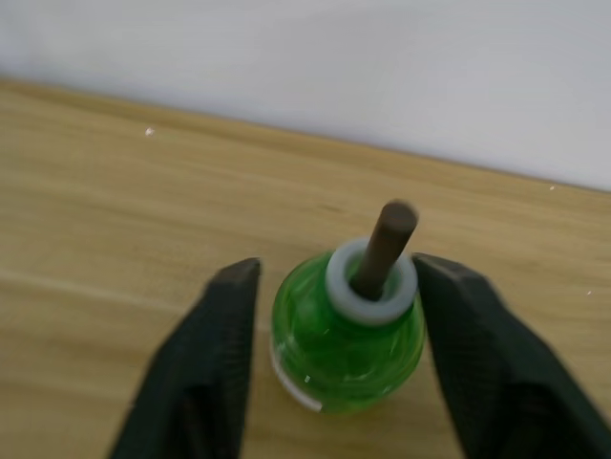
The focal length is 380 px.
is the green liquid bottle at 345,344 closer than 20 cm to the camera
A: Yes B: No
A

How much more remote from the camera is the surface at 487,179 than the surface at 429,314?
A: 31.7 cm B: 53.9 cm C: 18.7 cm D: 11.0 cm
D

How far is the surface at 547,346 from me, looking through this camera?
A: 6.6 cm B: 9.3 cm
A

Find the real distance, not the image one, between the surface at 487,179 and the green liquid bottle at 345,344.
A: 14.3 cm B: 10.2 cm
A

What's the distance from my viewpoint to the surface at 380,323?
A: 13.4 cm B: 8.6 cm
B

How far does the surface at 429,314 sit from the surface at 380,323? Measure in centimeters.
1.1 cm.

